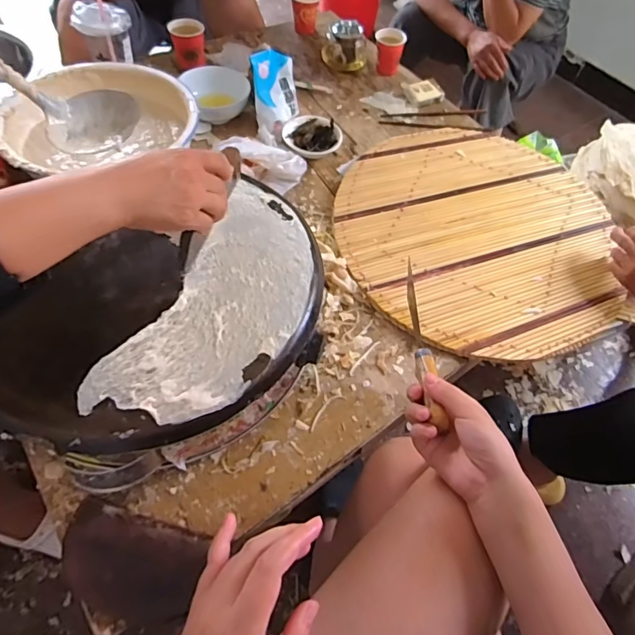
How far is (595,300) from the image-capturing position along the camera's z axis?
731 mm

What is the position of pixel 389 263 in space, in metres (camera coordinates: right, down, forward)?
(0.119, -0.090, 0.757)

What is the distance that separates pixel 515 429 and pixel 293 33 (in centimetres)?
109.1

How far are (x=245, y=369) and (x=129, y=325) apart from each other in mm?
133

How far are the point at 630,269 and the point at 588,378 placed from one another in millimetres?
611

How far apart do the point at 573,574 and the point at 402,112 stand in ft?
2.963

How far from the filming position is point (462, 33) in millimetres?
1182

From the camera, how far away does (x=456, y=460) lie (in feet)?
1.372

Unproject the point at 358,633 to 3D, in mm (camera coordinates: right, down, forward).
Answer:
(34, 235, 394)

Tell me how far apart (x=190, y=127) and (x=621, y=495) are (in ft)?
3.985

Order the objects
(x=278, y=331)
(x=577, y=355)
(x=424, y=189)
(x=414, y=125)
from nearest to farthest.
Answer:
1. (x=278, y=331)
2. (x=424, y=189)
3. (x=414, y=125)
4. (x=577, y=355)

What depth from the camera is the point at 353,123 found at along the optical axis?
98.0cm

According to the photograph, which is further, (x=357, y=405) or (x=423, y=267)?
(x=423, y=267)

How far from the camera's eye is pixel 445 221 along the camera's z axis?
79.8 cm

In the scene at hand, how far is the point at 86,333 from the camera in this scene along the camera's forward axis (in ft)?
1.712

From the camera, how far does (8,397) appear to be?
1.598 feet

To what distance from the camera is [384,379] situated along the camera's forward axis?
672 millimetres

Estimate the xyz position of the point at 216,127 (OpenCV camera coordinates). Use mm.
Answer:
(-203, -388, 940)

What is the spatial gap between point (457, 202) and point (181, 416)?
606 mm

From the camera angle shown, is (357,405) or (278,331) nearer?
(278,331)

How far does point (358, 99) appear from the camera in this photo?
1.014 m

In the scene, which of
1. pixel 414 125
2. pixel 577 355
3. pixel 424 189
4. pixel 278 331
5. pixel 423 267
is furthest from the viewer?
pixel 577 355

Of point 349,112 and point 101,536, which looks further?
point 349,112
